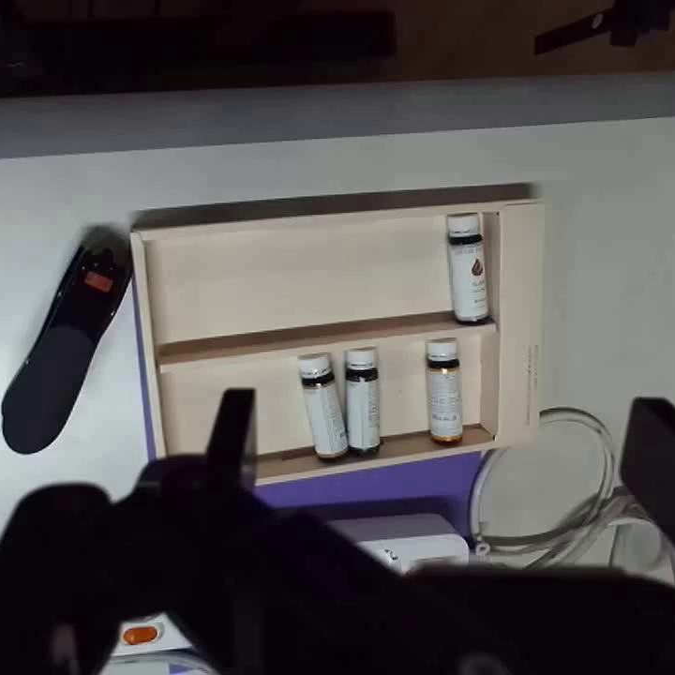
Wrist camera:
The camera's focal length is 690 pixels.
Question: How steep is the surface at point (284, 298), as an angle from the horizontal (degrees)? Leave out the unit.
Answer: 1

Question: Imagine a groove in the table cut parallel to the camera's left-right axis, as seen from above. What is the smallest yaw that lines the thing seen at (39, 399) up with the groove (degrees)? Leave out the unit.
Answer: 61

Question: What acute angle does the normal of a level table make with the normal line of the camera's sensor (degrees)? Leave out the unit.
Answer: 22

